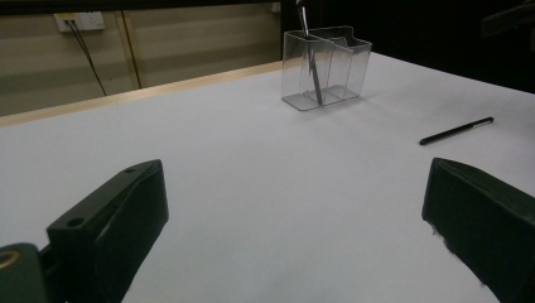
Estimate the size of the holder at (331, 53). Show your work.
Actual size ≈ 11.9 cm
Opposite edges: (326, 28), (326, 105)
Size in pixels = 105 - 28 = 77 px
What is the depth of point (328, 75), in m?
0.390
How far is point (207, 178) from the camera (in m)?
0.274
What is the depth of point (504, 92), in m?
0.487
